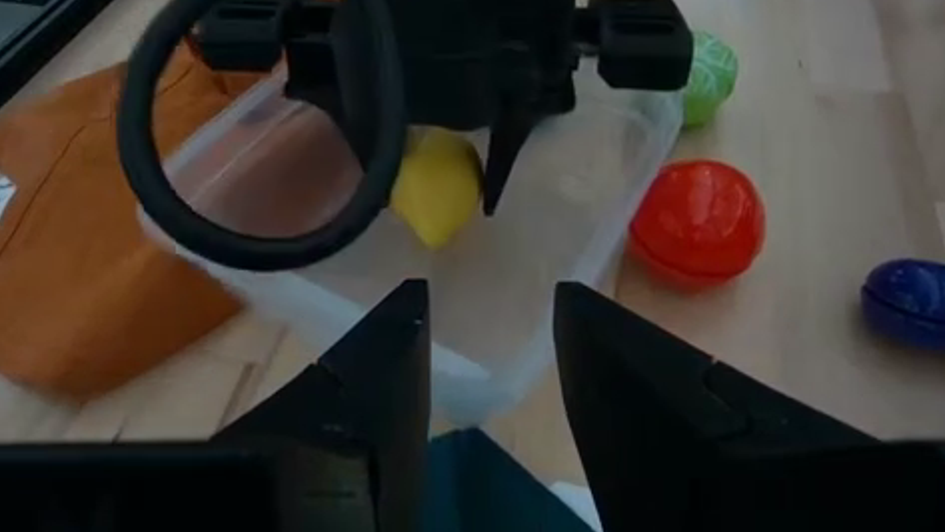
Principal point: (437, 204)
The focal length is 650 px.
1. Please provide the x, y, z coordinates, in inches, of the red ball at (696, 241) in a frame centered at the closed fingertips of the gripper and aligned with the camera (x right, y down, z forward).
[3.7, -0.2, 5.8]
2. What are the camera-frame x, y, z coordinates of the yellow toy lemon, in inches? The axes are x right, y down, z forward.
[0.0, -0.4, 11.1]
